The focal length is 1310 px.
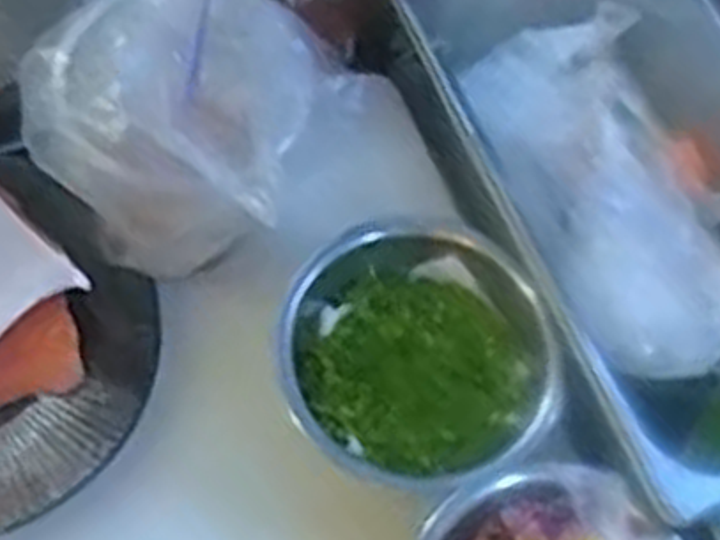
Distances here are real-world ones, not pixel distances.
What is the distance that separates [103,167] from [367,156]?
0.191 m

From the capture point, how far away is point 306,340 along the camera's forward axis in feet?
2.110

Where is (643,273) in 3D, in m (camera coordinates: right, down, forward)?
(0.144, 0.002, 0.662)

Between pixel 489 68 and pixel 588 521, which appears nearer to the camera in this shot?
pixel 588 521

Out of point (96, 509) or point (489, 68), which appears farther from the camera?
point (489, 68)

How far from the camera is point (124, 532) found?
0.628m

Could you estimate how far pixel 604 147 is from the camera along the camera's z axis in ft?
2.420

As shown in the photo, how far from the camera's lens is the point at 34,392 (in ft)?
2.100

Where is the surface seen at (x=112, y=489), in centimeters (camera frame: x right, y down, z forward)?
(-11.8, 10.4, 63.1)

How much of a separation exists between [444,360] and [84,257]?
186 mm

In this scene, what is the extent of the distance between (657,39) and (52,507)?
0.433 meters

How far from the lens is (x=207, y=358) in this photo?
0.651m

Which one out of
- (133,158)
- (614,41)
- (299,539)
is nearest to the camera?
(133,158)

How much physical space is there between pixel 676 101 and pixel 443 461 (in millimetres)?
310

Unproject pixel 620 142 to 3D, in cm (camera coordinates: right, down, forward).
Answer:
(14.8, -7.3, 74.3)

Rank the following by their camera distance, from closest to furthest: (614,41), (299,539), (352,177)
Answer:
1. (299,539)
2. (352,177)
3. (614,41)

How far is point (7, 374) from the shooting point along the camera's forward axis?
2.092ft

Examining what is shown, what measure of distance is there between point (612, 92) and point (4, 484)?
0.417 meters

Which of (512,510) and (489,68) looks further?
(489,68)

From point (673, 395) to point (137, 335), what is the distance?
281 mm

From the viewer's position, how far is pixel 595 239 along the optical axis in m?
0.670

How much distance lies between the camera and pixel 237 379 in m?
0.650

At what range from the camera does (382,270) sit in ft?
2.207
